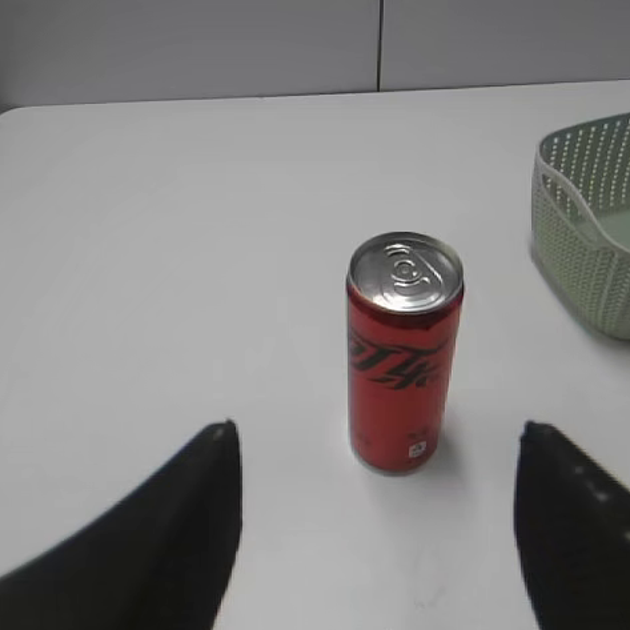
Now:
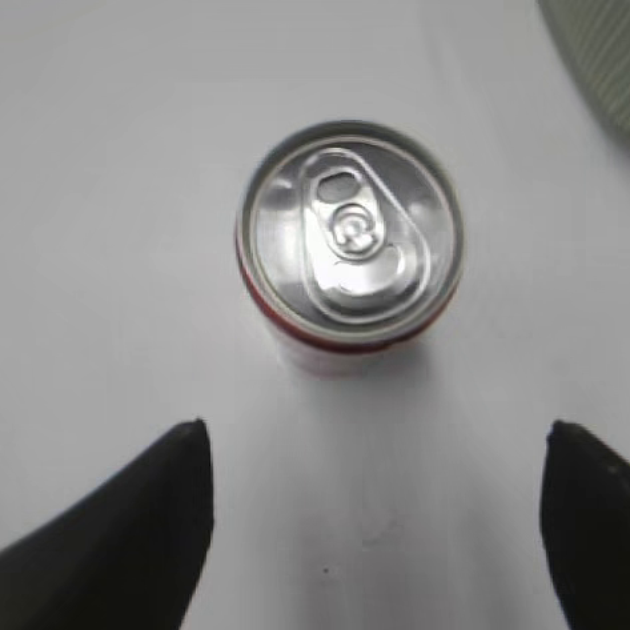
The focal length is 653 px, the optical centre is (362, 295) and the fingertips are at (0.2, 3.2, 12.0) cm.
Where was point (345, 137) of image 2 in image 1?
[402, 238]
